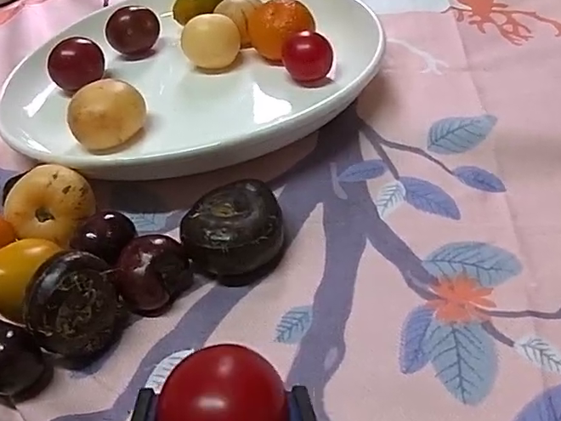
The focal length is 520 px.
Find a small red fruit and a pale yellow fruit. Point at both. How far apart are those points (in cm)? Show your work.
Small red fruit: at (306, 51), depth ≈ 29.0 cm
Pale yellow fruit: at (107, 113), depth ≈ 27.4 cm
Offset in the image plane ≈ 12.1 cm
Depth offset = 29.0 - 27.4 = 1.6 cm
Distance = √(offset in the image plane² + depth offset²) = √(12.1² + 1.6²) = 12.2 cm
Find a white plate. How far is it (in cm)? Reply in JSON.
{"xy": [206, 121], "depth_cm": 29.6}
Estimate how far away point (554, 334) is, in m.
0.169
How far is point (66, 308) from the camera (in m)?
0.185
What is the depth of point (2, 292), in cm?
19.7
